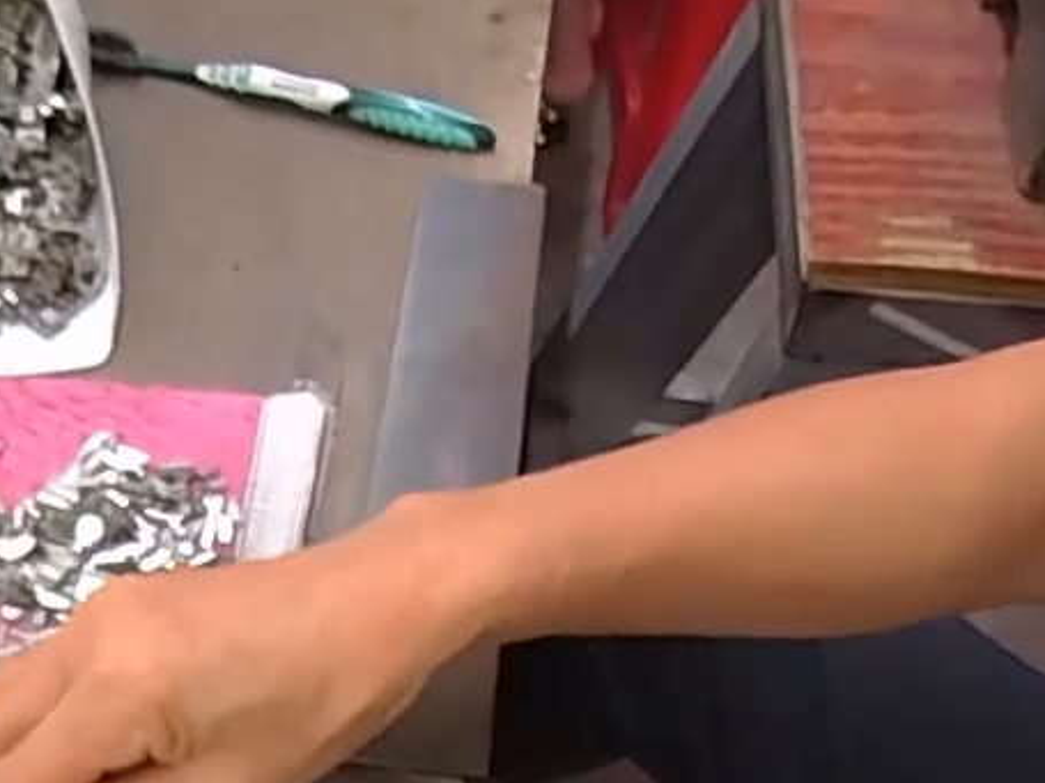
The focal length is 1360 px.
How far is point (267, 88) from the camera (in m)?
0.569
